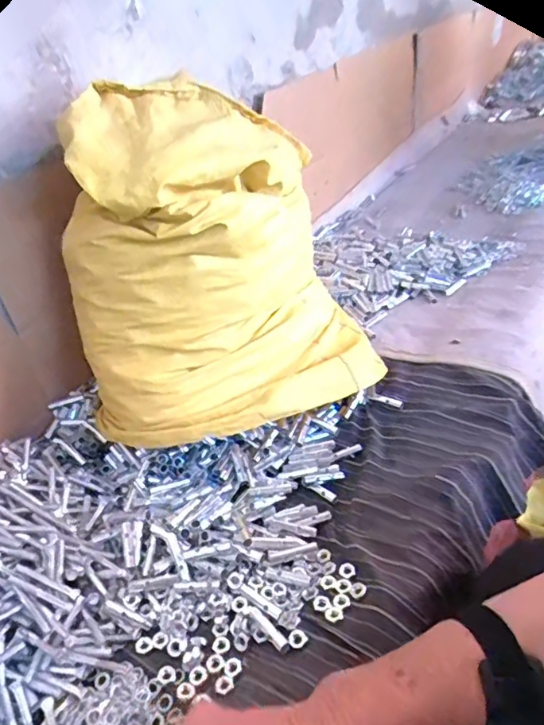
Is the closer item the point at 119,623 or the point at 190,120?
the point at 119,623

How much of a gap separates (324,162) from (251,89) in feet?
1.407

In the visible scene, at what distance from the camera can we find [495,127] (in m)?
1.554

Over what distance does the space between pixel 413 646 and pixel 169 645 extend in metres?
0.206

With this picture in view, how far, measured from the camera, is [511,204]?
1086mm

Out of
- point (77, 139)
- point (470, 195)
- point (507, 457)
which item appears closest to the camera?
point (77, 139)

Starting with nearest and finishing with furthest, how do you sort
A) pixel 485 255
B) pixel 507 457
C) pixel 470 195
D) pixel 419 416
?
1. pixel 507 457
2. pixel 419 416
3. pixel 485 255
4. pixel 470 195

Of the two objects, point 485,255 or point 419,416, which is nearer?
point 419,416

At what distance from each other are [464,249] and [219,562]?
0.707m

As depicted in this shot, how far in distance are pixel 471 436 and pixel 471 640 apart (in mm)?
269

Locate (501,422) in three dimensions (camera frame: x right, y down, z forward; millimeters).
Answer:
(254, 66, 570)

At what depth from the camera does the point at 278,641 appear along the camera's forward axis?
0.404m

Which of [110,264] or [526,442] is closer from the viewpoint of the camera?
[110,264]

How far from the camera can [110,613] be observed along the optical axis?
17.23 inches

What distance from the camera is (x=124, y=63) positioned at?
64.1 centimetres

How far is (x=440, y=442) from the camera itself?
0.554m

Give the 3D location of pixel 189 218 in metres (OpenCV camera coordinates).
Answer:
(-0.076, -0.133, 0.476)

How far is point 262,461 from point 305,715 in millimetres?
273

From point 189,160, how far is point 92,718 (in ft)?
1.504

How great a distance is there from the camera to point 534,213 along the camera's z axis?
1.068 m

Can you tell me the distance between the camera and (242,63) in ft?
2.602

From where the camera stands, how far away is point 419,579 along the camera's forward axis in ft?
1.411

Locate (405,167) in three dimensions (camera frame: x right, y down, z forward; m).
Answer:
(0.317, -0.464, 1.227)
